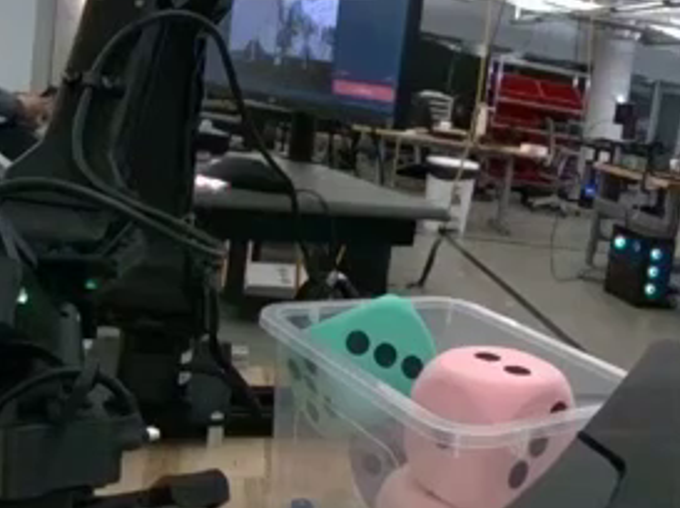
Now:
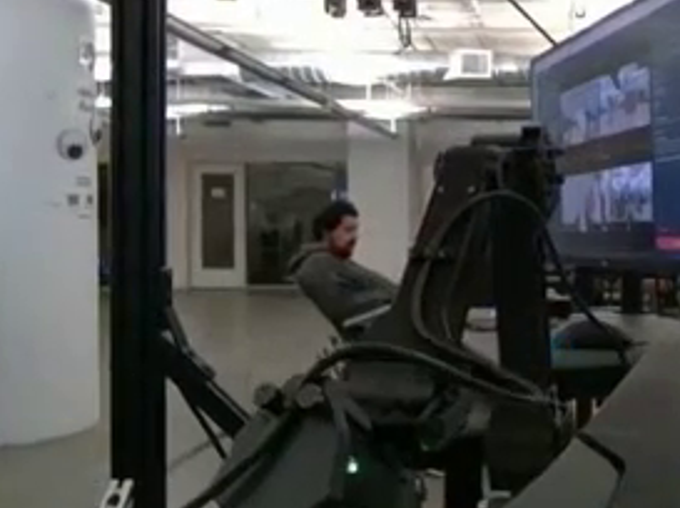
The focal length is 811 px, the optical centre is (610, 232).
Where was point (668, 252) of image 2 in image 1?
[345, 98]
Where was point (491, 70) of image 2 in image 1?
out of view
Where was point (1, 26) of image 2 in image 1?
out of view
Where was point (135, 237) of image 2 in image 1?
out of view
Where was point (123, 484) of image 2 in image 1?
out of view
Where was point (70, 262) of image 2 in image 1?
out of view
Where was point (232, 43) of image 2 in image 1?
out of view
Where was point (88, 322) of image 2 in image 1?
out of view
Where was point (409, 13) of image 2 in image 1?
out of view
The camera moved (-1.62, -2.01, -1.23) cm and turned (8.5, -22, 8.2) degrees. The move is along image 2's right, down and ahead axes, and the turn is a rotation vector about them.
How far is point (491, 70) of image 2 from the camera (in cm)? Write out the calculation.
Same point in image 1: out of view, so can't triangulate
Depth ~ 557.7 cm
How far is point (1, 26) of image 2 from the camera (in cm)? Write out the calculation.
Same point in image 1: out of view, so can't triangulate
Depth ~ 362.3 cm
